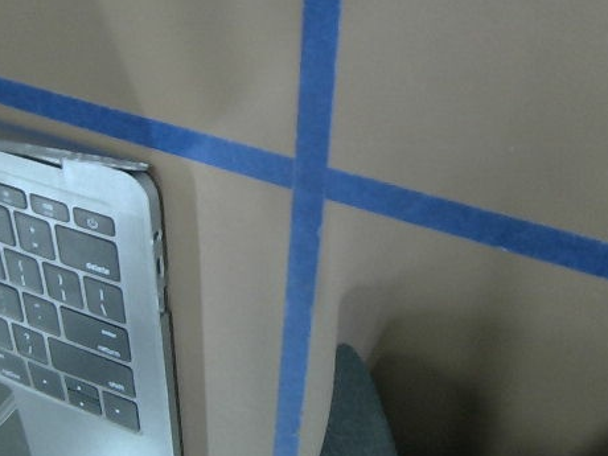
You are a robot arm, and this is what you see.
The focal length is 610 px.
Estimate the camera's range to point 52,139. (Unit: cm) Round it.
The estimated depth of point 52,139 from the camera is 21 cm.
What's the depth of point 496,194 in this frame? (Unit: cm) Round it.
Point 496,194 lies at roughly 15 cm from the camera.
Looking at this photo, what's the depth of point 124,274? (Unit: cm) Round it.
The image puts point 124,274 at a depth of 21 cm.
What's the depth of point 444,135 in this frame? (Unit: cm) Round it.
Relative to the camera, point 444,135 sits at a depth of 15 cm.
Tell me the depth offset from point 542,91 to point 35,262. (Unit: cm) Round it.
Relative to point 542,91, point 35,262 is further back by 10 cm.
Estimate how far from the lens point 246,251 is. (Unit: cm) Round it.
Along the camera's viewing axis, point 246,251 is 20 cm out.
